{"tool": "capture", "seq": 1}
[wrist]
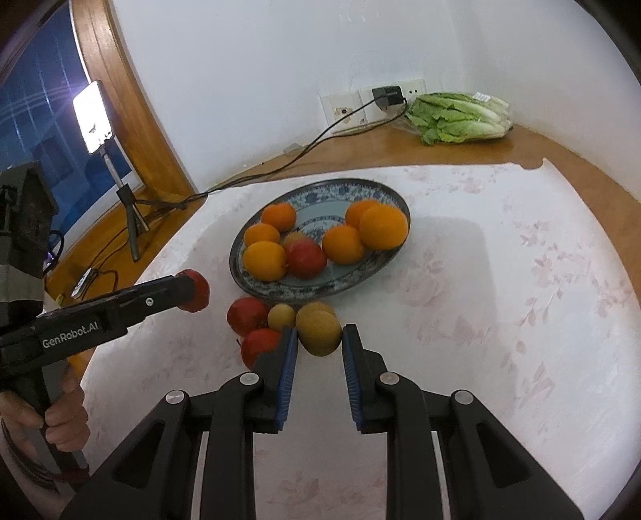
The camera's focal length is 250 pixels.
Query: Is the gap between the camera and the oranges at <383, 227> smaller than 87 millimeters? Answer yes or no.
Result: no
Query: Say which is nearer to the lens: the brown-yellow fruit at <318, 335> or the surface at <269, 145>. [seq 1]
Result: the brown-yellow fruit at <318, 335>
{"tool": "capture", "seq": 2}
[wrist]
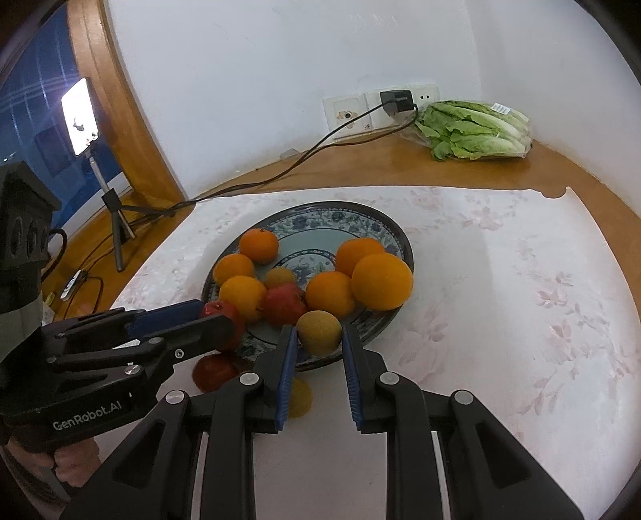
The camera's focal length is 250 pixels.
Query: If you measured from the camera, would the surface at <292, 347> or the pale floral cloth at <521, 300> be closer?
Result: the surface at <292, 347>
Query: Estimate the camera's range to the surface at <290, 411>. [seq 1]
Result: around 137 millimeters
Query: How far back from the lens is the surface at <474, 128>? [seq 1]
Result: around 302 millimeters
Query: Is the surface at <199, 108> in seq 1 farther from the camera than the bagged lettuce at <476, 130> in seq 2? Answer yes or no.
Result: yes
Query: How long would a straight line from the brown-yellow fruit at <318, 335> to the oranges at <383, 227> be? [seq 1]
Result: around 89 millimeters
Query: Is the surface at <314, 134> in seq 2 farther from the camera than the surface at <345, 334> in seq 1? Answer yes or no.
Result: yes
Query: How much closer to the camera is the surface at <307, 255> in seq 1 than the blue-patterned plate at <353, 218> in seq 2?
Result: 42 millimeters
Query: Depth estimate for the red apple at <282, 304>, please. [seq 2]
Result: around 159 millimeters
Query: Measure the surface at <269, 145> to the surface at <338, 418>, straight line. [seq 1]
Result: around 522 millimeters
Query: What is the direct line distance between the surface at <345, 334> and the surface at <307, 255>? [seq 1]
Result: around 91 millimeters
